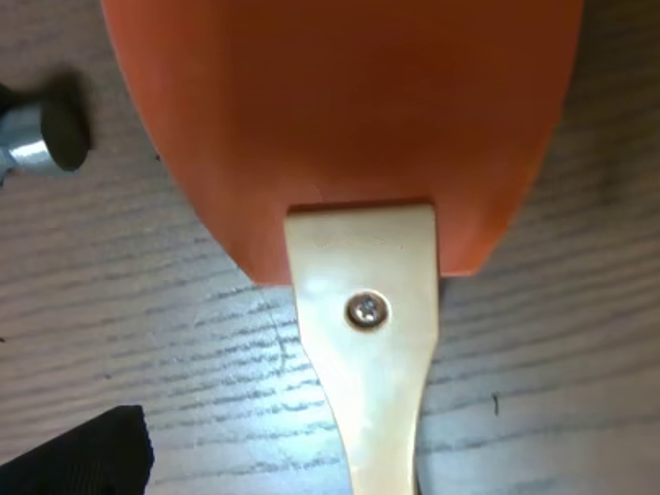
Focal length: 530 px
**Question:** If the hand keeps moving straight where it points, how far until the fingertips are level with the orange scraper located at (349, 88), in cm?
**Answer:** ~4.2 cm.

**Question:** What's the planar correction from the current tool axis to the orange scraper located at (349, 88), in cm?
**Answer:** Left 1.0 cm, up 5.8 cm.

